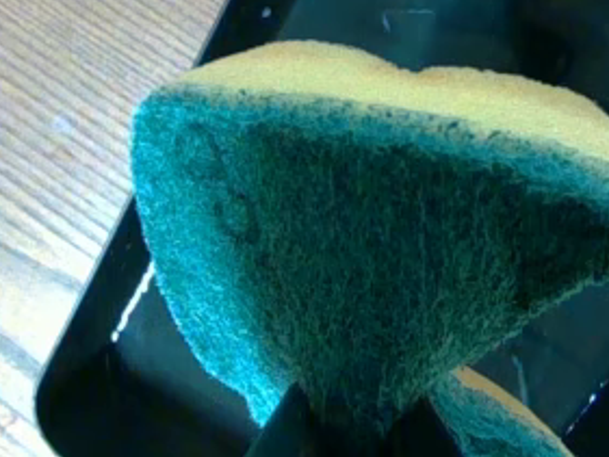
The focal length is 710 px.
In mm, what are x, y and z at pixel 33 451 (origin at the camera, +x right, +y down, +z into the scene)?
(-119, 98, 329)

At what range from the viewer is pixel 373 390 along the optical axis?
0.08m

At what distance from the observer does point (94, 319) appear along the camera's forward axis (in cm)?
27.3

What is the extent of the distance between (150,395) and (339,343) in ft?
0.78

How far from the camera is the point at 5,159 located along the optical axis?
0.952ft

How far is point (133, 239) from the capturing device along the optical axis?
25.8cm

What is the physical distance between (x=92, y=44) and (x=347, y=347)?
0.22 meters

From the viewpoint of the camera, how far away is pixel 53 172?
287mm

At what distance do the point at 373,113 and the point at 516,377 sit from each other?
0.702ft

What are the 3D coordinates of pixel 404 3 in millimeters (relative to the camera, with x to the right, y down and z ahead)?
(35, -78, 237)

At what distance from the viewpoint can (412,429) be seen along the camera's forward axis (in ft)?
0.26

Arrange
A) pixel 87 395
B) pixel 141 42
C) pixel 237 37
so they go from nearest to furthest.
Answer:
pixel 237 37
pixel 141 42
pixel 87 395

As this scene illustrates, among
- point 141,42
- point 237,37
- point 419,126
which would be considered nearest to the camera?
point 419,126

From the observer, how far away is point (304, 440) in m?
0.08

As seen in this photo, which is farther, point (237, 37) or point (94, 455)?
point (94, 455)

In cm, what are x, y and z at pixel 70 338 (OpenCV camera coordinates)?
(-8.4, 3.9, 26.4)

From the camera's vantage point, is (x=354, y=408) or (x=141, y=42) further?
(x=141, y=42)

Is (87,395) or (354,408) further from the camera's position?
(87,395)

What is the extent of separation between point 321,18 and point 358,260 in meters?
0.18

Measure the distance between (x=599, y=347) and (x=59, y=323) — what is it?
21.6 cm

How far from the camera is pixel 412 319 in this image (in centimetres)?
8.0

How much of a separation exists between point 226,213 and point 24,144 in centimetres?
22.5

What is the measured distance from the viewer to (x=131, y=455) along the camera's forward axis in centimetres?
28.7
